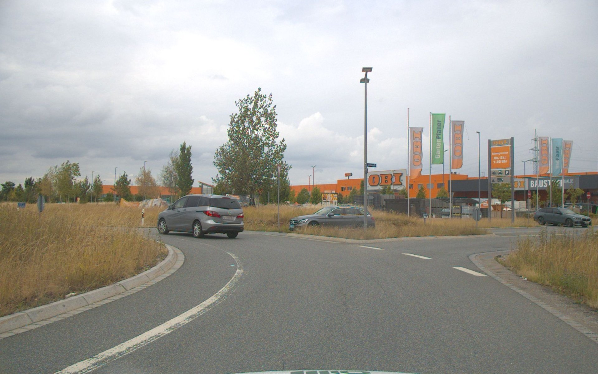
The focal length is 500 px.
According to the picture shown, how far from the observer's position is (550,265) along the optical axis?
1073 cm

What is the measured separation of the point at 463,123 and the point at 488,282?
133 ft

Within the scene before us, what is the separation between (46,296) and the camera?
21.8ft

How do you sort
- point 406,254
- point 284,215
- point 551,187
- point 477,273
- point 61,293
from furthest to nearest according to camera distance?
1. point 551,187
2. point 284,215
3. point 406,254
4. point 477,273
5. point 61,293

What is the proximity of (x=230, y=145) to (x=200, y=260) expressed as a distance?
34181 mm

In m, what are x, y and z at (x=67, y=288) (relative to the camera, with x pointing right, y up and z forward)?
(-3.31, -1.39, 7.02)

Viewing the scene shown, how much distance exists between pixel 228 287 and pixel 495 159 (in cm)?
4088

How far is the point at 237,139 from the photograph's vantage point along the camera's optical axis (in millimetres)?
45264

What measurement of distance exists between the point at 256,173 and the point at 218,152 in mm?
4072

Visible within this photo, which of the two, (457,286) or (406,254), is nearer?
(457,286)

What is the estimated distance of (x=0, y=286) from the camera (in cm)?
644

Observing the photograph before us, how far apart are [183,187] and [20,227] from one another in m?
39.1

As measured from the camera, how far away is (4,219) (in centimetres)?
1207

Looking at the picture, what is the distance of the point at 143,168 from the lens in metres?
76.5

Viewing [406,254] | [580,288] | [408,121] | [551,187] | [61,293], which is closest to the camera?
[61,293]

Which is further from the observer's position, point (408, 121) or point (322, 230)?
point (408, 121)

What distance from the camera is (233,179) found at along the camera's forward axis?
44.6 metres

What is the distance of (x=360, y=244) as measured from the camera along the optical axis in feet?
59.7

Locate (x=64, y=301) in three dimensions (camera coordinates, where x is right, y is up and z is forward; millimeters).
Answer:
(-3137, -1464, 6580)

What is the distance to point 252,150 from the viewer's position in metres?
44.7

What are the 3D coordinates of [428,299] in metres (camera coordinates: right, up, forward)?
(1.92, -1.70, 7.74)

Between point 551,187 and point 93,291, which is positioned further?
point 551,187

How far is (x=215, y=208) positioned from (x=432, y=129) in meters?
32.0
